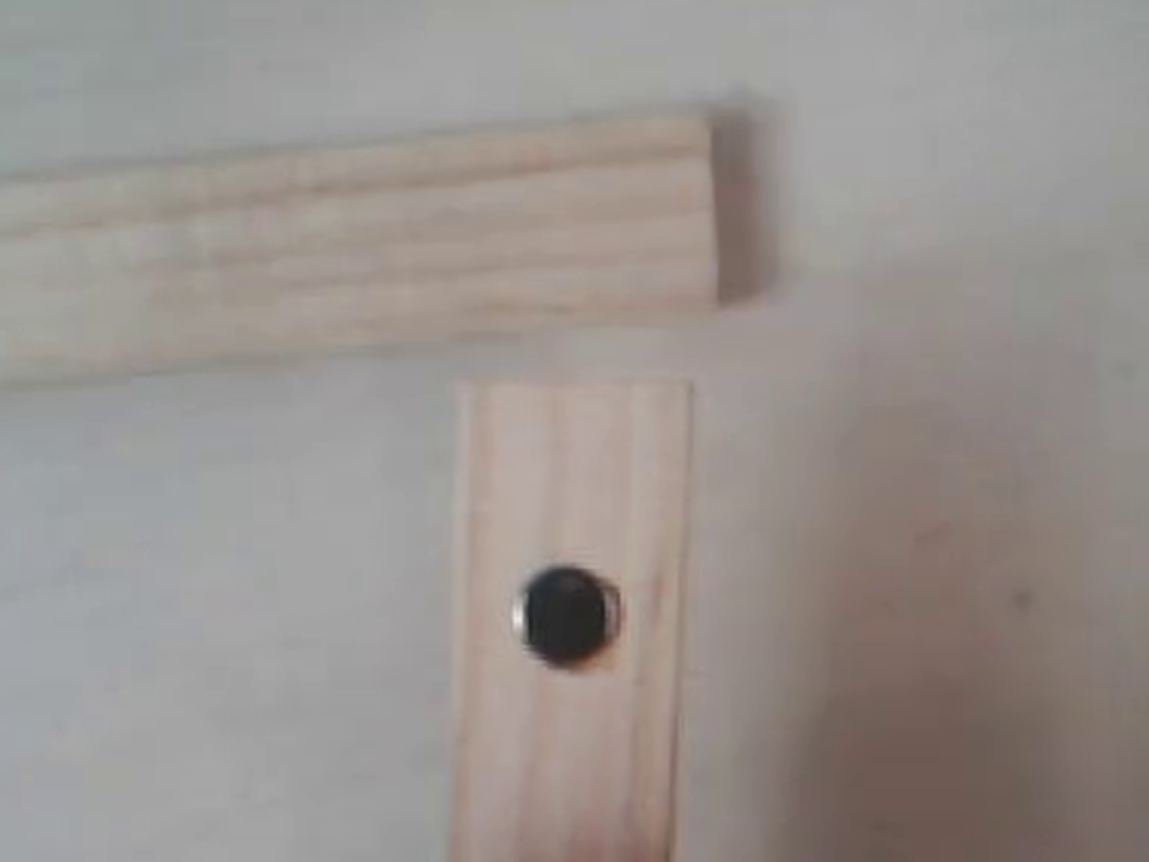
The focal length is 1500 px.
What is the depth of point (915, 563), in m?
0.14
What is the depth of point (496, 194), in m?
0.12
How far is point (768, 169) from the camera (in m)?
0.13
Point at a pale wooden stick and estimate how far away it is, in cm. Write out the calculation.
Position in the image: (582, 224)
Opposite edges: (140, 168), (162, 368)
Size in the image = √((162 − 140)² + (368 − 168)²) = 201 px
True size ≈ 1.7 cm
Depth = focal length × true size ÷ size in the image = 1500 × 1.7 ÷ 201 = 12.7 cm
